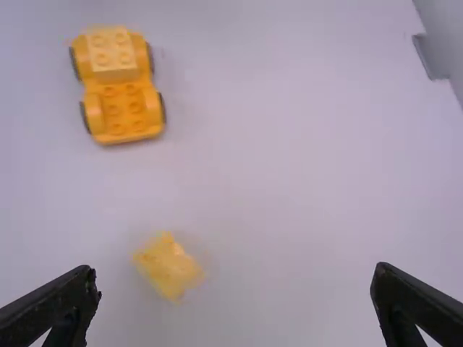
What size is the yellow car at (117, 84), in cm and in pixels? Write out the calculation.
Physical span ≈ 8.7 cm
Endpoints: (106, 27), (128, 140)
Span in pixels = √((128 − 106)² + (140 − 27)²) = 115 px
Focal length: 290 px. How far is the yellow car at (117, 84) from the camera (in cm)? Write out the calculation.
Distance from the camera = focal length × physical span / span in pixels = 290 × 8.7 / 115 = 21.9 cm
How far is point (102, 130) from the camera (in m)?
0.211
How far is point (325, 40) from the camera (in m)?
0.320
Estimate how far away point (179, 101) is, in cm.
25.8
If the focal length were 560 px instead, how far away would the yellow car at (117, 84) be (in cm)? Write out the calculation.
Distance from the camera = focal length × physical span / span in pixels = 560 × 8.7 / 115 = 42.4 cm
